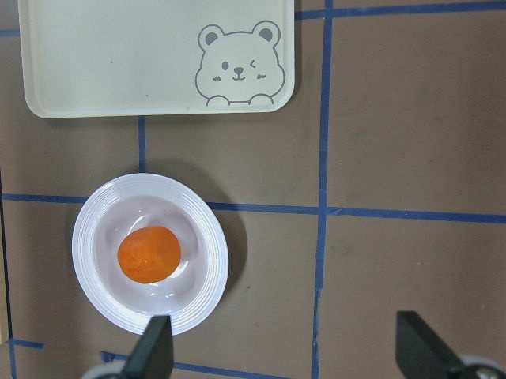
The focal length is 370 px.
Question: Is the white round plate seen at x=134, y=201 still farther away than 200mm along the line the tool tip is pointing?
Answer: Yes

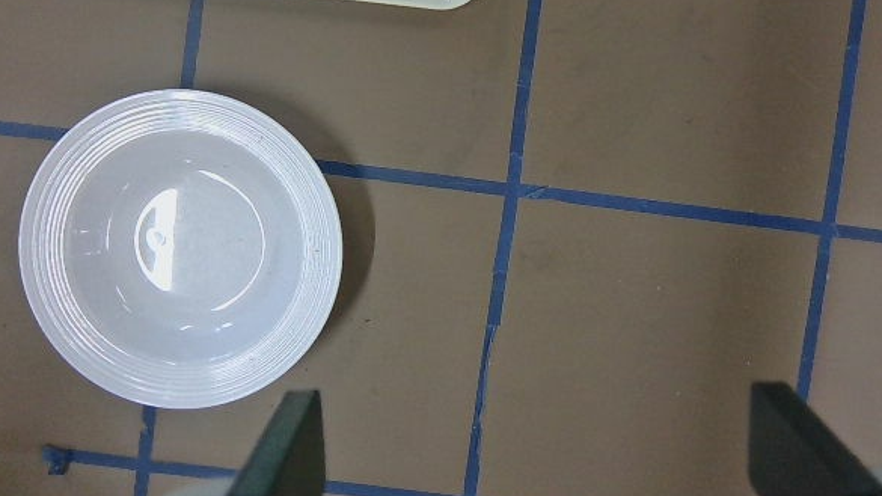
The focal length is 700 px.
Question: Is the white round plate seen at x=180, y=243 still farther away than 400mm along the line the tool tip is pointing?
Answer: No

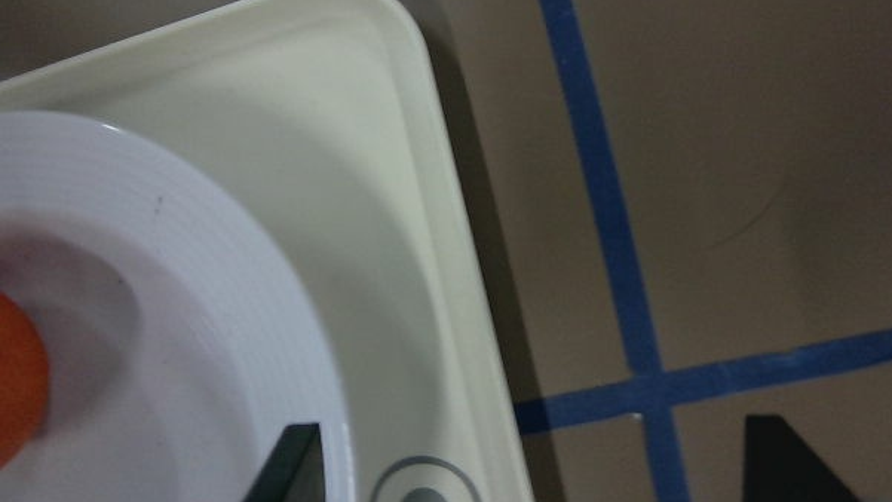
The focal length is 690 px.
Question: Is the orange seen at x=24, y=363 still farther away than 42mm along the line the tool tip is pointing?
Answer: Yes

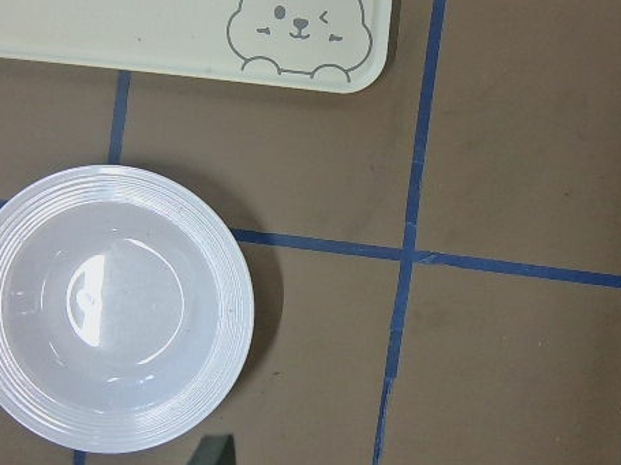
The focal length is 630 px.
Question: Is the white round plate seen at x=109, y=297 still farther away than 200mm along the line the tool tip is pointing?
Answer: Yes

